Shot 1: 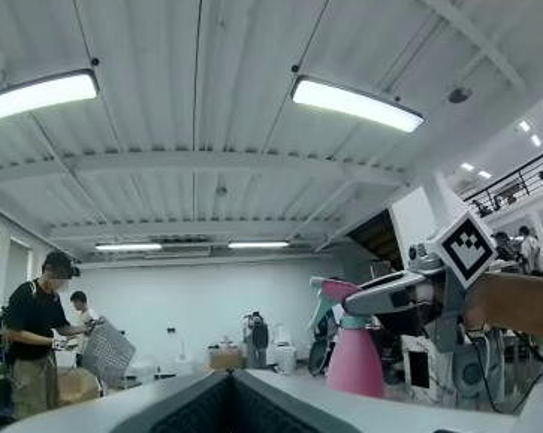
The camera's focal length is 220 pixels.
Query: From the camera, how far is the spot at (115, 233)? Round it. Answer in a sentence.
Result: I'd estimate 11 feet.
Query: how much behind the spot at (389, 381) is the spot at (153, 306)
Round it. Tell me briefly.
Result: Roughly 4 feet.
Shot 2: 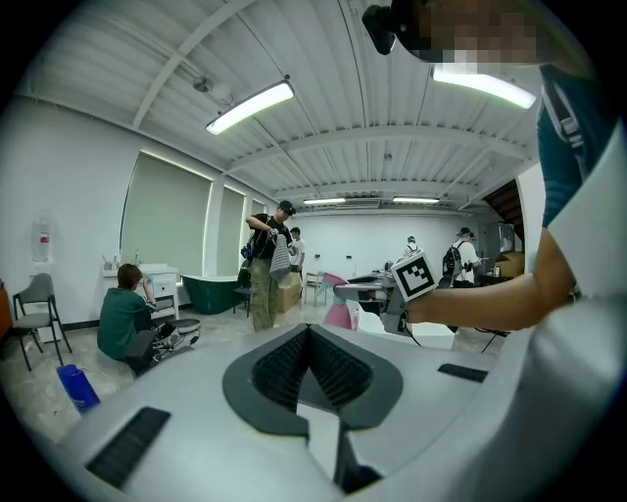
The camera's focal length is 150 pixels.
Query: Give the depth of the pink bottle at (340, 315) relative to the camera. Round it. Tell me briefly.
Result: Close to 1 foot.
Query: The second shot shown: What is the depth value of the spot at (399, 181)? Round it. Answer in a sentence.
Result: The camera is 10 feet from the spot at (399, 181).
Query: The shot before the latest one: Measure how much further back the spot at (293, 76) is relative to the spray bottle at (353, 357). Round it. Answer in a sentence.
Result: I'd say 5 feet.
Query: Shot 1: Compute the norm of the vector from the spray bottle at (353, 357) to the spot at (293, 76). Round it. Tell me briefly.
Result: Somewhere around 6 feet.
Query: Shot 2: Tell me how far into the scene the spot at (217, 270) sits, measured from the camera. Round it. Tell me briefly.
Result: 10 feet, roughly.
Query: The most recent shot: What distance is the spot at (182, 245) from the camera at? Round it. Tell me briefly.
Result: About 7 feet from the camera.
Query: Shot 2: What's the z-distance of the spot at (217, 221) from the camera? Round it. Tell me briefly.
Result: Depth: 9 feet.
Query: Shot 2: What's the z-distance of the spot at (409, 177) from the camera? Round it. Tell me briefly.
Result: Roughly 9 feet.
